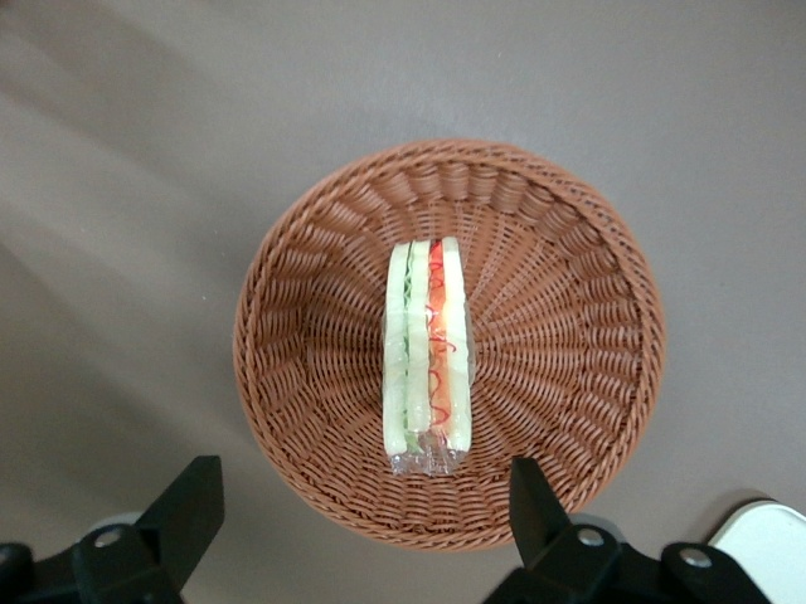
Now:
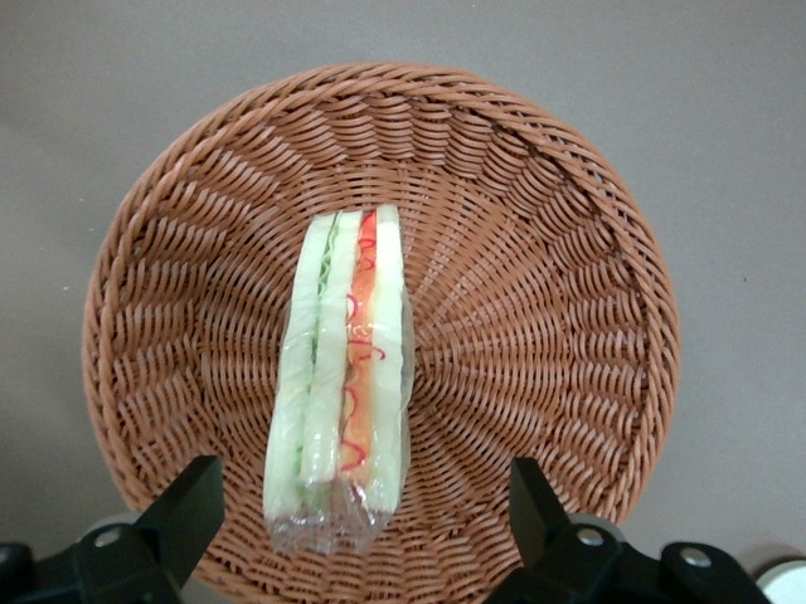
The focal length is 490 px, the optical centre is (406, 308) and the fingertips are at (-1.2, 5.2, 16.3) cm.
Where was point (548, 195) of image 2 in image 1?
[568, 228]
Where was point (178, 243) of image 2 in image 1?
[297, 266]
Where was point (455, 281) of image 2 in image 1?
[498, 290]
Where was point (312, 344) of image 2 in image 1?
[405, 341]
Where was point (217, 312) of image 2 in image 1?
[319, 315]
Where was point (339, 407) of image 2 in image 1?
[428, 383]
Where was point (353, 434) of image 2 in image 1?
[439, 402]
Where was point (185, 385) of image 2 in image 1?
[296, 369]
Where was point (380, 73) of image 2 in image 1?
[449, 147]
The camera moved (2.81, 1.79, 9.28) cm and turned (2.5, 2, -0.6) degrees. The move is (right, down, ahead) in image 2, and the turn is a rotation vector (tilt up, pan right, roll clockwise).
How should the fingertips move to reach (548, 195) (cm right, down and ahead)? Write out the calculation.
Same point in image 1: (568, 228)
Lens distortion: small
With the camera's turn undone = (568, 228) rotated by (-2.5, -2, 0.6) degrees = (549, 252)
Shift in y = 252 - 195 = 57 px
Pixels from centre = 252 - 308 = -56 px
Depth = (focal length * move down - pixels from centre * move ahead) / shift = (490 * 1.79 - (-56) * 9.28) / 57 = (877.1 - (-519.68)) / 57 = 1396.78 / 57 = 24.5 cm
Right of the camera = (x - centre x) * depth / focal length = (548 - 406) * 24.5 / 490 = 7.1 cm
Down from the camera = (y - centre y) * depth / focal length = (195 - 308) * 24.5 / 490 = -5.7 cm
From the fingertips = (right, down, depth) - fingertips = (7.1, -5.7, 24.5) - (-1.2, 5.2, 16.3) = (8.3, -10.9, 8.2) cm
Would the fingertips close on that exact spot? no
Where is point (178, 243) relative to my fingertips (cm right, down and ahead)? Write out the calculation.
Same point in image 1: (297, 266)
Lens distortion: small
With the camera's turn undone = (297, 266) rotated by (-2.5, -2, 0.6) degrees = (280, 286)
Shift in x = 280 - 178 = 102 px
Pixels from centre = 280 - 406 = -126 px
Depth = (focal length * move right - pixels from centre * move ahead) / shift = (490 * 2.81 - (-126) * 9.28) / 102 = (1376.9 - (-1169.28)) / 102 = 2546.18 / 102 = 25.0 cm
Right of the camera = (x - centre x) * depth / focal length = (178 - 406) * 25.0 / 490 = -11.6 cm
Down from the camera = (y - centre y) * depth / focal length = (243 - 308) * 25.0 / 490 = -3.3 cm
From the fingertips = (right, down, depth) - fingertips = (-11.6, -3.3, 25.0) - (-1.2, 5.2, 16.3) = (-10.4, -8.5, 8.7) cm
Would the fingertips close on that exact spot? no
